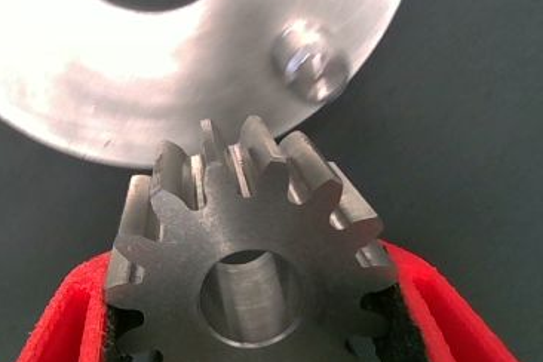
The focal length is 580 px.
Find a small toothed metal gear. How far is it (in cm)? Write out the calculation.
Pixel: (267, 304)
Opposite edges: (156, 350), (344, 176)
Size in pixels = √((344 - 156)² + (350 - 176)²) = 256 px
Actual size ≈ 3.6 cm
Distance from the camera = focal length × actual size / size in pixels = 580 × 3.6 / 256 = 8.2 cm
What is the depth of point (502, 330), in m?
0.19
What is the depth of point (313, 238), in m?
0.08
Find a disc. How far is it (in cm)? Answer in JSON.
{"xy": [100, 77], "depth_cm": 15.6}
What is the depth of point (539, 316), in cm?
18.5
